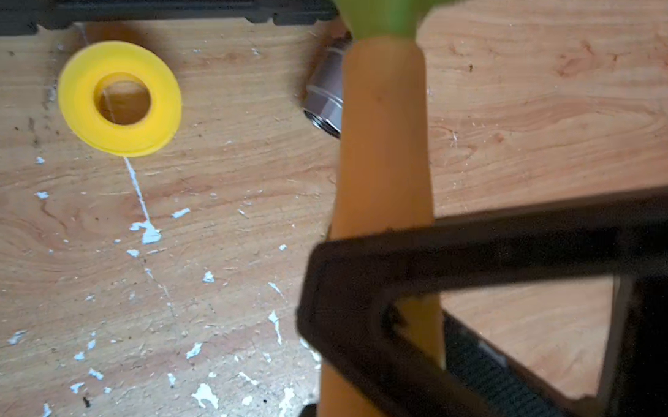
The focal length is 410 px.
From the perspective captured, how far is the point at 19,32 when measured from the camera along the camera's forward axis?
0.23 m

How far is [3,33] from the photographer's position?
0.23 m

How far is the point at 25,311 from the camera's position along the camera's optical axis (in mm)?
254

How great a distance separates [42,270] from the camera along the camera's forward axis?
25.5 centimetres

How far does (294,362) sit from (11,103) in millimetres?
225

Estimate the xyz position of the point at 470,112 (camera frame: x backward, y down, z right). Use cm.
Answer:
(-33.7, -7.7, 11.7)

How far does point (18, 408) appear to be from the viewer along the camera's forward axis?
0.26 meters

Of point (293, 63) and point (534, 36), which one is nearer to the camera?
point (293, 63)

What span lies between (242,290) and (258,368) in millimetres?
53

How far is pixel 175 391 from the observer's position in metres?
0.28

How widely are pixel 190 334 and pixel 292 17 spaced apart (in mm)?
201

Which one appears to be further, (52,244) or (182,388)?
(182,388)

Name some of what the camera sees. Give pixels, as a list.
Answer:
- orange handle (379,141)

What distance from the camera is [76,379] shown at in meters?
0.26

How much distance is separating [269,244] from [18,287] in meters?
0.14

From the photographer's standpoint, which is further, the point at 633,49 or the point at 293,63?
the point at 633,49

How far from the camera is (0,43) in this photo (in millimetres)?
240

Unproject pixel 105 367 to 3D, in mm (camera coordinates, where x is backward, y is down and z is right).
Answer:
(-268, 89, -135)
